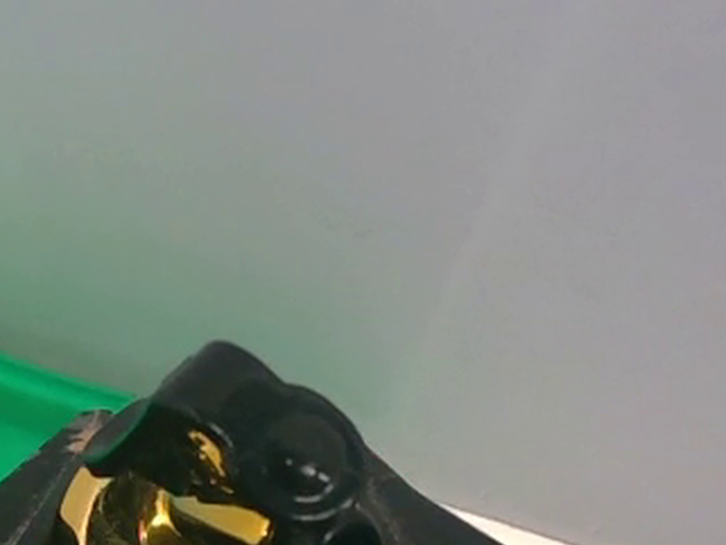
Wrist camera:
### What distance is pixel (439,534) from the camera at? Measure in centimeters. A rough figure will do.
9 centimeters.

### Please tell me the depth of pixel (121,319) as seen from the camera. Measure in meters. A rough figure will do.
0.42 meters.

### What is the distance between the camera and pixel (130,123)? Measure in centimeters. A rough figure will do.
32 centimeters.

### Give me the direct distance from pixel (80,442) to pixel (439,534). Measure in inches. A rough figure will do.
2 inches.

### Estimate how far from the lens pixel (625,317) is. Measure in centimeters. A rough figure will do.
34 centimeters.

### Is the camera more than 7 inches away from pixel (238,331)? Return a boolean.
True

